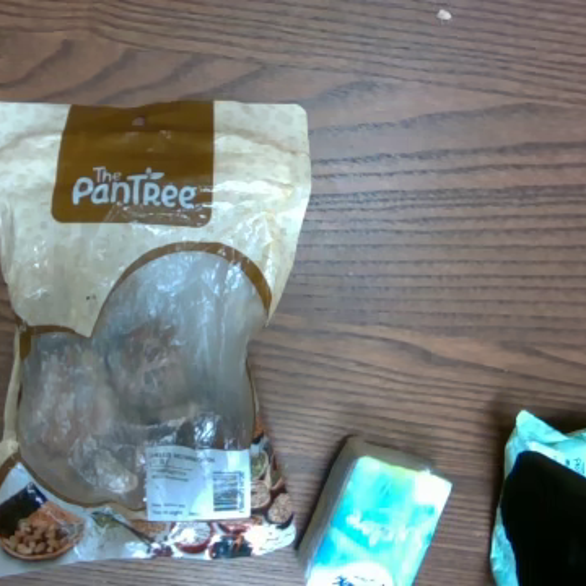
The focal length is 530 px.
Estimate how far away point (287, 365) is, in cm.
27.1
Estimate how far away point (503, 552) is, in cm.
28.2
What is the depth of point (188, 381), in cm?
23.8
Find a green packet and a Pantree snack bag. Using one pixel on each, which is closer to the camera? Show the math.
Green packet: pixel (383, 495), depth ≈ 25.3 cm
Pantree snack bag: pixel (142, 201), depth ≈ 22.7 cm
Compare the depths: 22.7 < 25.3
Closer to the camera: Pantree snack bag
